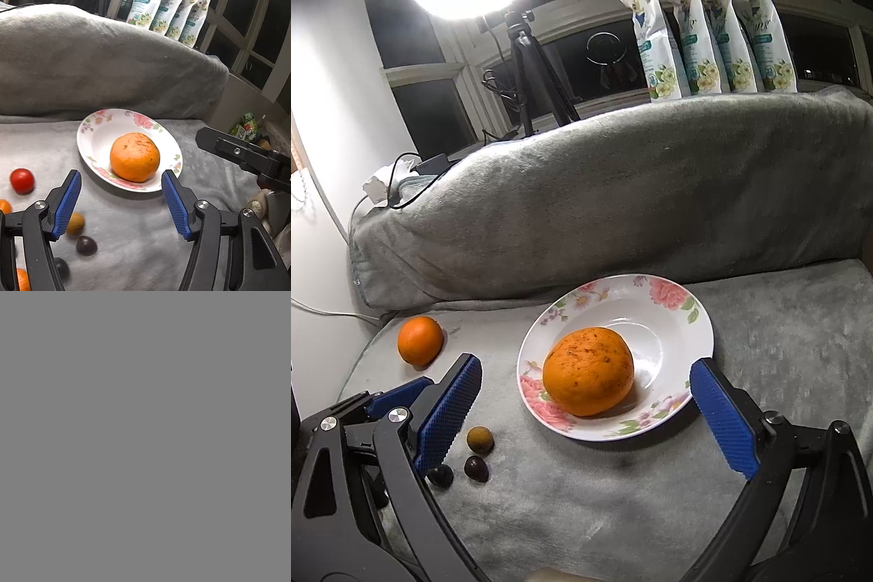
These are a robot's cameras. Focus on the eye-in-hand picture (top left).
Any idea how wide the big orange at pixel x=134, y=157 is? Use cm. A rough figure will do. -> approximately 7 centimeters
